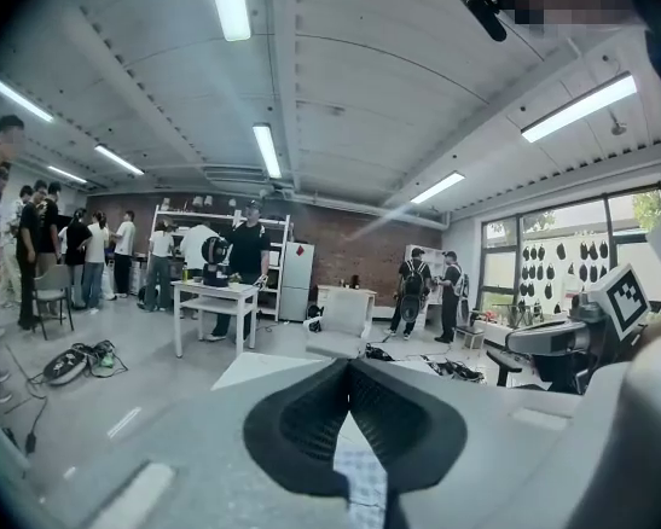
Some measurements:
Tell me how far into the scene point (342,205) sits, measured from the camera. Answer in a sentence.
The estimated depth of point (342,205) from the camera is 3.82 m.
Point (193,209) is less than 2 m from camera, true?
nope
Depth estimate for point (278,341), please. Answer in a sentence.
Looking through the camera, point (278,341) is about 2.45 m away.
